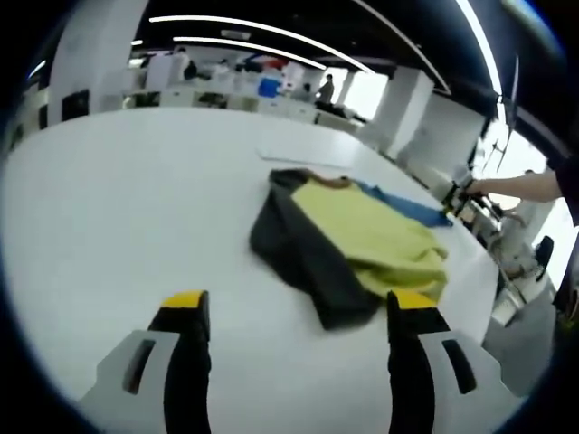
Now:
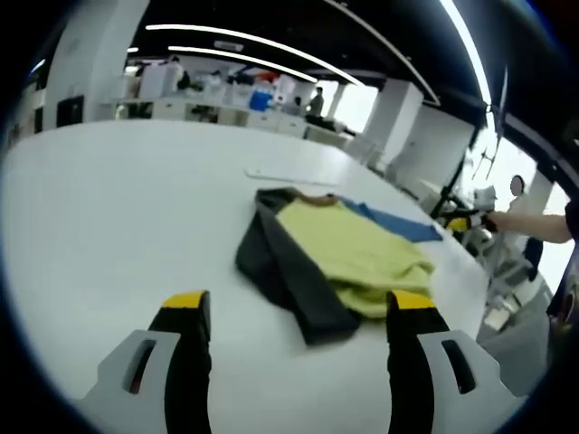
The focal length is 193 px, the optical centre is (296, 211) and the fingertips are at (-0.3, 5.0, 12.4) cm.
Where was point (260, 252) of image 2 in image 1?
[275, 231]
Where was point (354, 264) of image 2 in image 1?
[370, 245]
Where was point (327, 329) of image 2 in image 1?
[346, 311]
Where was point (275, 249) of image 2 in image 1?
[291, 228]
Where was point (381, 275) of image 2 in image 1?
[397, 257]
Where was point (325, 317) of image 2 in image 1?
[343, 299]
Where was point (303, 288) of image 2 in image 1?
[320, 269]
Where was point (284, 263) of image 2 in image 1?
[300, 242]
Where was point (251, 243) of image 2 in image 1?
[265, 222]
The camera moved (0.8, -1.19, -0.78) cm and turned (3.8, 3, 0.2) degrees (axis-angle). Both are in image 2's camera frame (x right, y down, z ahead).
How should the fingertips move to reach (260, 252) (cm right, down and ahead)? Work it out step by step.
In image 1: (275, 231)
Lens distortion: small
With the camera's turn undone = (275, 231) rotated by (-3.8, -3, -0.2) degrees = (265, 244)
Disparity in y = 244 − 252 = -8 px, too small to triangulate
Depth by eye ≈ 23.5 cm
Right of the camera ≈ -4.6 cm
Down from the camera ≈ 5.1 cm
Offset = (right, down, depth) − fingertips = (-4.6, 5.1, 23.5) − (-0.3, 5.0, 12.4) = (-4.3, 0.1, 11.1) cm
If I closed now, would that point be between the fingertips? no
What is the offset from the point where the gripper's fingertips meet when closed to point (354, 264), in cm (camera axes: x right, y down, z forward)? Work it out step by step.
In image 1: (370, 245)
Lens distortion: small
With the camera's turn undone = (370, 245) rotated by (-3.8, -3, -0.2) degrees = (360, 257)
Disparity in y = 257 − 264 = -7 px, too small to triangulate
Depth by eye ≈ 28.3 cm
Right of the camera ≈ 8.9 cm
Down from the camera ≈ 8.2 cm
Offset = (right, down, depth) − fingertips = (8.9, 8.2, 28.3) − (-0.3, 5.0, 12.4) = (9.2, 3.2, 15.9) cm
If I closed now, would that point be between the fingertips? no
